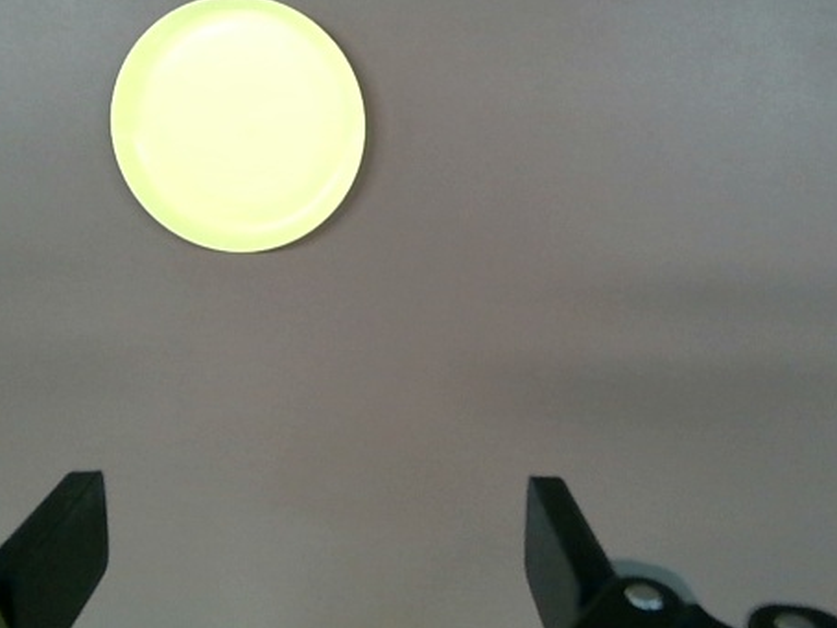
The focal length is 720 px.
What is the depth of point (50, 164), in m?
0.54
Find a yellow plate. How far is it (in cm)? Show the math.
Position in the image: (238, 120)
Edge pixels: (111, 123), (364, 123)
Span in pixels = 364 − 111 = 253 px
Actual span ≈ 18.5 cm
Depth = focal length × actual span ÷ span in pixels = 720 × 18.5 ÷ 253 = 52.6 cm
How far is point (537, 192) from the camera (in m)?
0.54
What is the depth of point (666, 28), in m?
0.52
